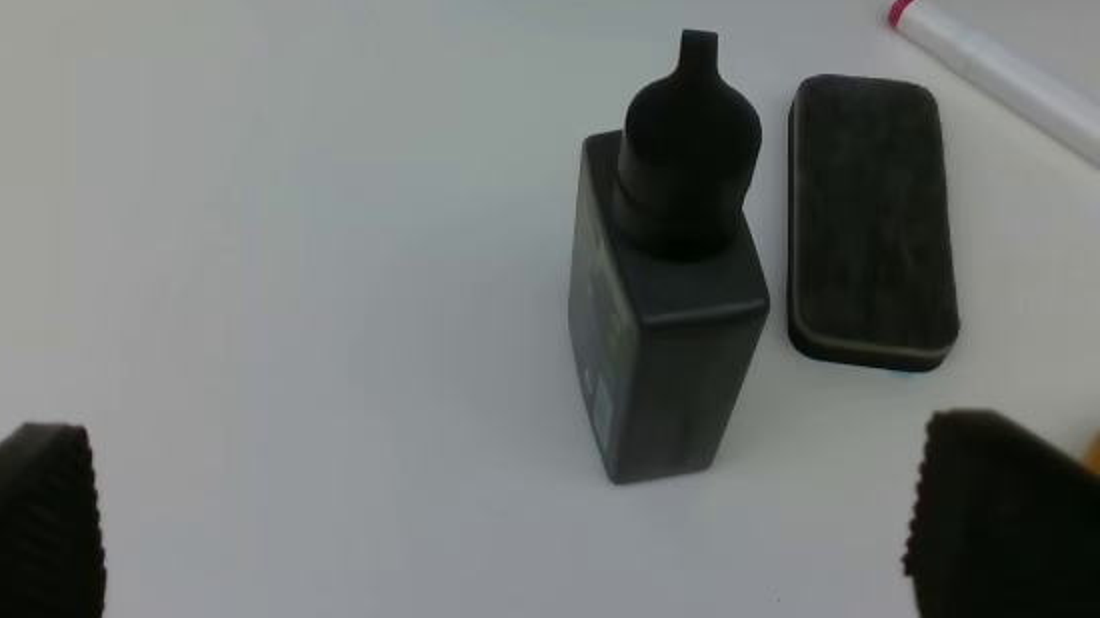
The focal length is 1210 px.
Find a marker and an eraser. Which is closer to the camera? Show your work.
Marker: pixel (1001, 71), depth ≈ 45.5 cm
Eraser: pixel (871, 219), depth ≈ 40.8 cm
Comparison: 40.8 < 45.5
Closer to the camera: eraser
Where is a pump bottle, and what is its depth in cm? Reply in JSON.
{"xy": [671, 295], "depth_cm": 29.7}
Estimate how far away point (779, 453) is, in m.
0.383
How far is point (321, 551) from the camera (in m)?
0.370
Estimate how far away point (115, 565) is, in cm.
36.7
